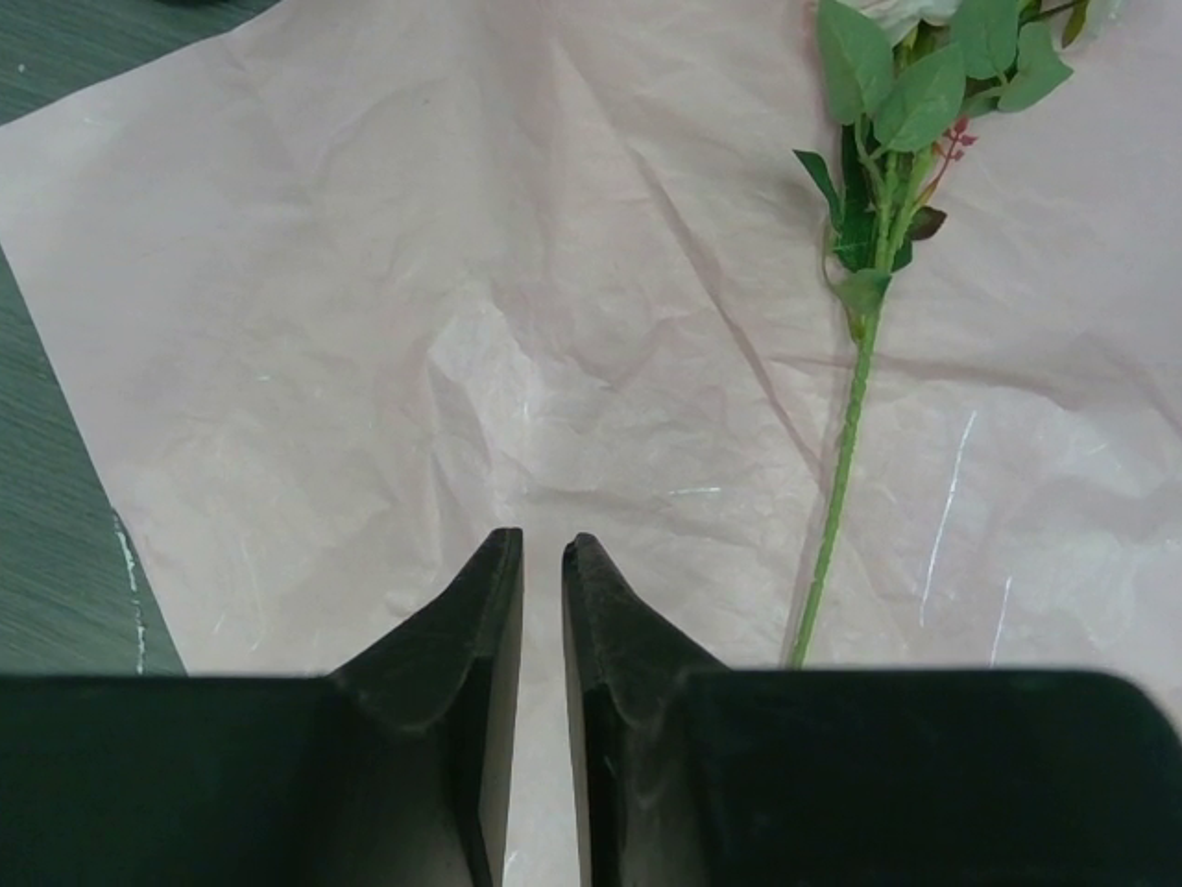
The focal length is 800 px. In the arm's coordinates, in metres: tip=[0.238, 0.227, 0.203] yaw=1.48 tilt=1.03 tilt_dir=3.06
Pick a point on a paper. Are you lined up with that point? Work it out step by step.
Paper: at (409, 239)
Going straight down, the gripper lands at: (553, 565)
Error right in the image ≈ -0.062 m
Error up in the image ≈ 0.141 m
Image right, in the arm's axes = (cos(yaw), sin(yaw)) = (cos(1.48), sin(1.48)) = (0.091, 0.996)
Image up, in the arm's axes = (-sin(yaw), cos(yaw)) = (-0.996, 0.091)
Move = error right × image right + error up × image up = -0.062 × (0.091, 0.996) + 0.141 × (-0.996, 0.091) = (-0.146, -0.049) m
New position = tip + move = (0.238, 0.227) + (-0.146, -0.049) = (0.092, 0.178) m
Distance to move = √((-0.146)² + (-0.049)²) = 0.154 m
Lined up (within 0.02 m)? 0.154 ≥ 0.02, so no
